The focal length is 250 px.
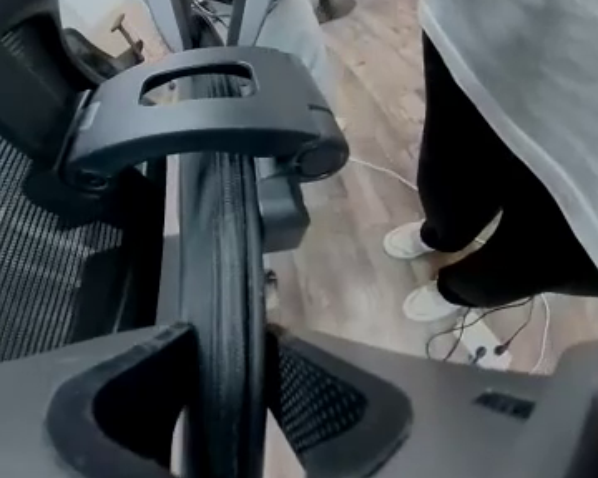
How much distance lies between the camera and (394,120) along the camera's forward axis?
1.016 m

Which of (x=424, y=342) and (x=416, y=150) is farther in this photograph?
(x=416, y=150)

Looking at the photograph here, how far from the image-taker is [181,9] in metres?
0.118

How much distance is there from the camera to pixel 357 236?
911 millimetres

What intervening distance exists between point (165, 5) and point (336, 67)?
1.353 meters

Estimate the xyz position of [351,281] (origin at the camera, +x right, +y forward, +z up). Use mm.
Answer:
(178, 873, -143)

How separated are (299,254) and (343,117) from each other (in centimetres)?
65.2

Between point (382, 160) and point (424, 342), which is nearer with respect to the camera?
point (424, 342)

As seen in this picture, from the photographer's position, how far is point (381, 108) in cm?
104.8

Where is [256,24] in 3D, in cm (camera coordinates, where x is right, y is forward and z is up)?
(-2.1, 13.9, 15.1)

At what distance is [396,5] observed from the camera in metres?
1.281

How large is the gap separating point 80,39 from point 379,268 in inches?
76.41

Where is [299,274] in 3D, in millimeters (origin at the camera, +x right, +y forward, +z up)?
(5, 910, -127)

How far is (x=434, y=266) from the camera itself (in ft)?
2.740

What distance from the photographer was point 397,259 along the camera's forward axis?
869 mm

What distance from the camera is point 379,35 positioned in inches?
47.68

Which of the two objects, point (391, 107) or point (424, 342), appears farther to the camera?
point (391, 107)

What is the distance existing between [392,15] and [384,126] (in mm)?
976

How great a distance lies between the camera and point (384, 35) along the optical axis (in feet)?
3.946

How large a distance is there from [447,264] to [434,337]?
9.15 inches

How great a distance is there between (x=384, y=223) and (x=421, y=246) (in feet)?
0.484
